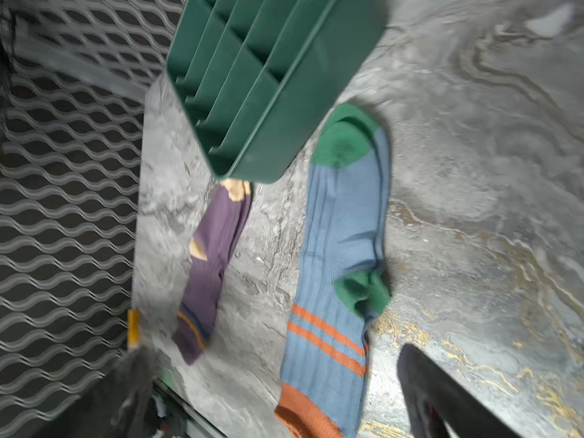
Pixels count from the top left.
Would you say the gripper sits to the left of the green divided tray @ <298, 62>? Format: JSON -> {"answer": true}
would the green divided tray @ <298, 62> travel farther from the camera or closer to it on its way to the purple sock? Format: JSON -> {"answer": "farther"}
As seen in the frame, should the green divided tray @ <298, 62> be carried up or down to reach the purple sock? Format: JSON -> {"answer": "down"}
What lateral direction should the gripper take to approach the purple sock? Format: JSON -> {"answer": "left"}
